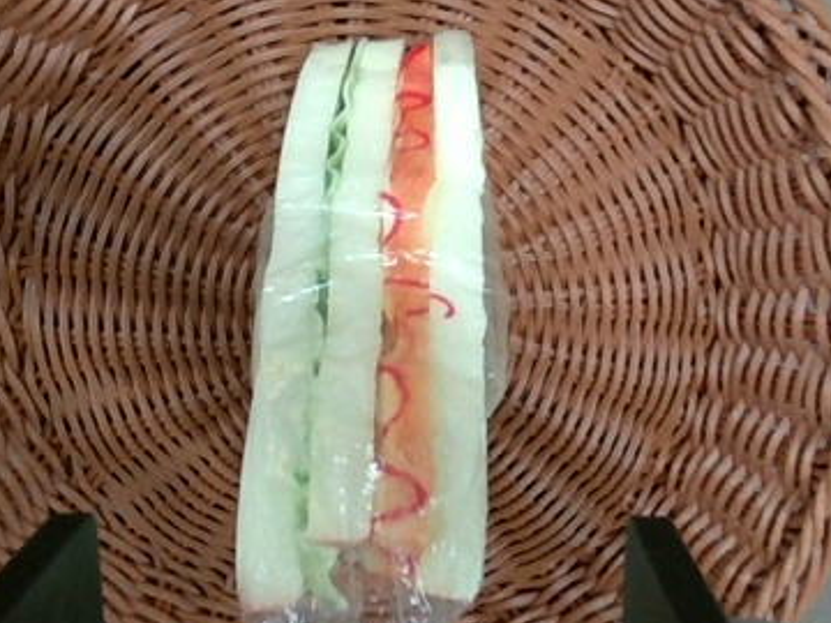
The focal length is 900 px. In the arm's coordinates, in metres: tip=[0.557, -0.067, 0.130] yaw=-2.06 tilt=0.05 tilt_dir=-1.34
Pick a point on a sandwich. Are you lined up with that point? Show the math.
Sandwich: at (375, 335)
Going straight down, the gripper lands at: (370, 515)
Offset right in the picture ≈ 0.000 m
Offset up in the picture ≈ 0.030 m
Picture right, in the arm's axes = (cos(yaw), sin(yaw)) = (cos(-2.06), sin(-2.06)) = (-0.470, -0.883)
Picture up, in the arm's axes = (-sin(yaw), cos(yaw)) = (0.883, -0.470)
Move = offset right × picture right + offset up × picture up = 0.000 × (-0.470, -0.883) + 0.030 × (0.883, -0.470) = (0.026, -0.014) m
Target = tip + move = (0.557, -0.067) + (0.026, -0.014) = (0.583, -0.081) m
Length of the move = √(0.026² + (-0.014)²) = 0.030 m
Lined up (within 0.02 m)? 0.030 ≥ 0.02, so no
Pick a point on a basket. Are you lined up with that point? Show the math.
Basket: at (15, 185)
Going straight down, the gripper lands at: (370, 515)
Offset right in the picture ≈ -0.109 m
Offset up in the picture ≈ 0.058 m
Picture right, in the arm's axes = (cos(yaw), sin(yaw)) = (cos(-2.06), sin(-2.06)) = (-0.470, -0.883)
Picture up, in the arm's axes = (-sin(yaw), cos(yaw)) = (0.883, -0.470)
Move = offset right × picture right + offset up × picture up = -0.109 × (-0.470, -0.883) + 0.058 × (0.883, -0.470) = (0.102, 0.069) m
Target = tip + move = (0.557, -0.067) + (0.102, 0.069) = (0.659, 0.002) m
Length of the move = √(0.102² + 0.069²) = 0.123 m
Lined up (within 0.02 m)? 0.123 ≥ 0.02, so no
